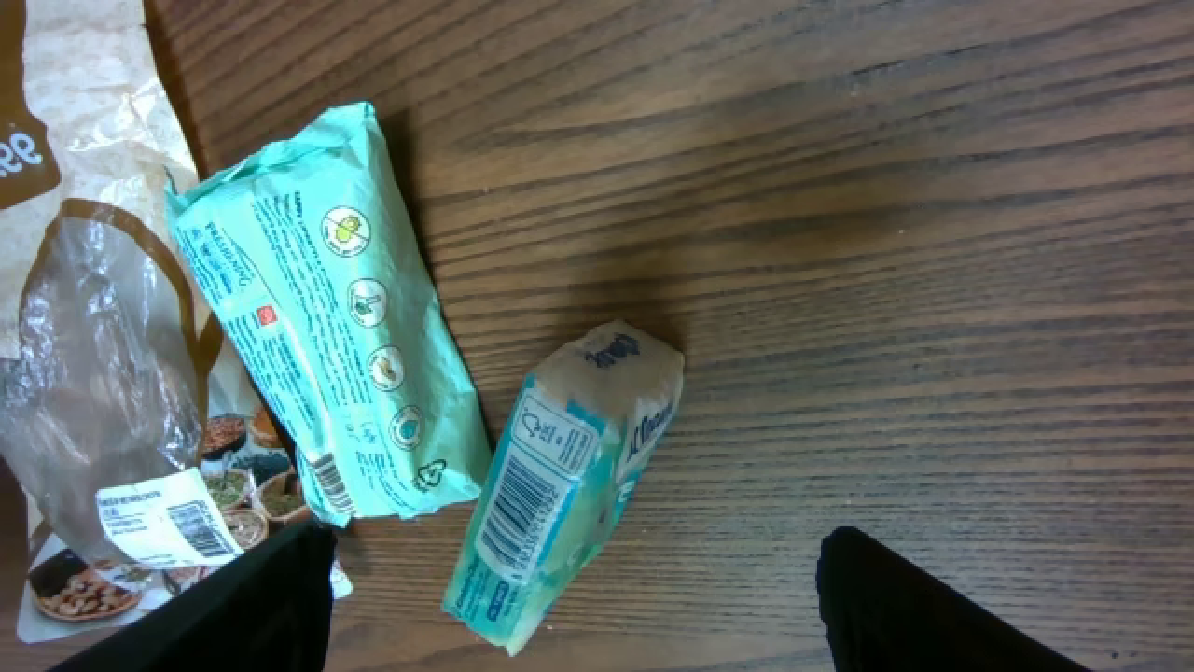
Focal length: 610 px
After turning the picture upside down, would the green packet at (291, 232) end up nearer the top edge than the teal packet at (599, 400)?

no

In normalised coordinates running from -1 at the right edge to +1 at the left edge, is the green packet at (291, 232)'s horizontal coordinate positive or negative?

positive

Is it false or true that the teal packet at (599, 400) lies on the side of the green packet at (291, 232) opposite the right?

false

